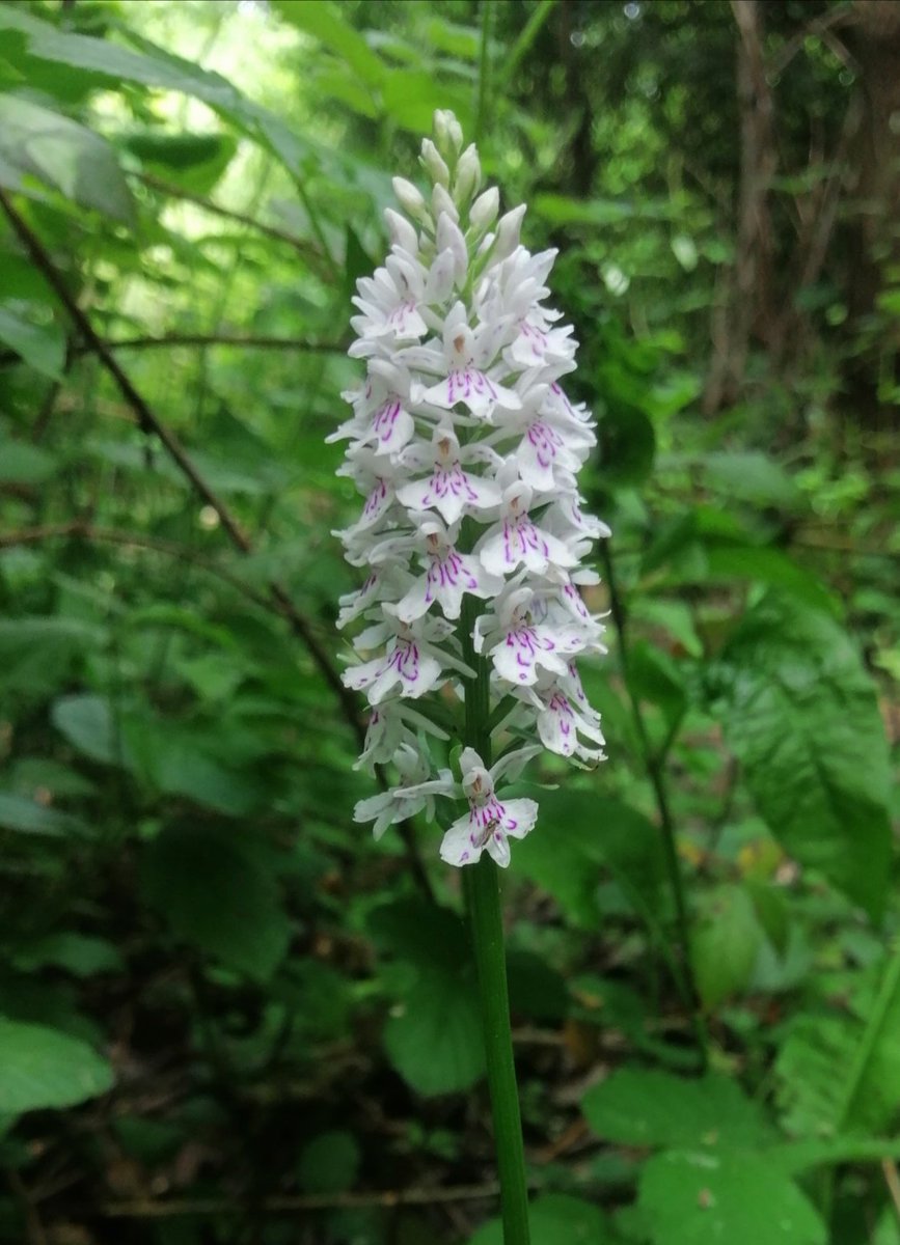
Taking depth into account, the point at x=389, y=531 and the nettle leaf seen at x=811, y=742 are 95 millimetres apart.
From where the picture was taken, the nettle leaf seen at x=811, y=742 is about 238 millimetres away.
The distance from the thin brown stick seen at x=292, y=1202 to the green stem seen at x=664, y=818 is 110 millimetres.
